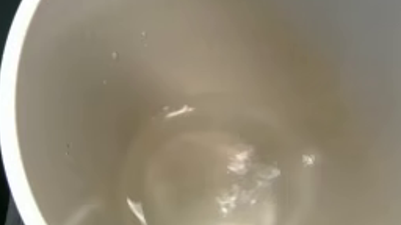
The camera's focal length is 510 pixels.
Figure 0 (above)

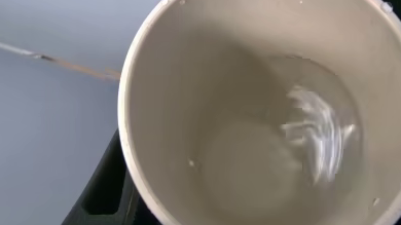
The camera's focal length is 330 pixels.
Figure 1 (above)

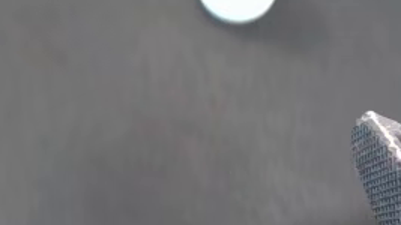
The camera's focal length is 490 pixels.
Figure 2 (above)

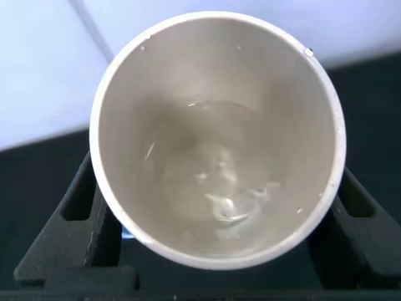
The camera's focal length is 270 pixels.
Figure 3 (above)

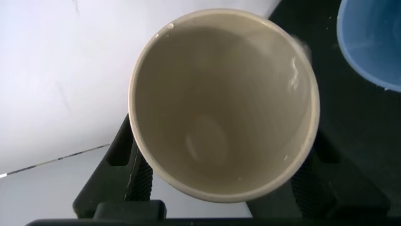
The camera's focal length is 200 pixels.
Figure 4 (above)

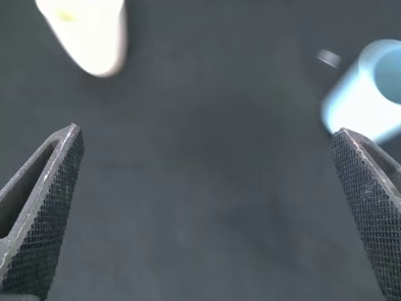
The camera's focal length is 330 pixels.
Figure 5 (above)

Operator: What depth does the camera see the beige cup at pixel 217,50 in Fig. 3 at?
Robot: 0.095 m
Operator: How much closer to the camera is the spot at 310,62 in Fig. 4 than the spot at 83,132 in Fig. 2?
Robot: 0.082 m
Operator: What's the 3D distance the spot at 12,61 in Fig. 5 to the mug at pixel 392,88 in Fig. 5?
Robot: 0.439 m
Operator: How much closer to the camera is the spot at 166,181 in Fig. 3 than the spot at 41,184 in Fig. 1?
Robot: 0.216 m
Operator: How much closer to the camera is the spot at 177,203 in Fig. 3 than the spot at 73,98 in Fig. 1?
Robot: 0.279 m
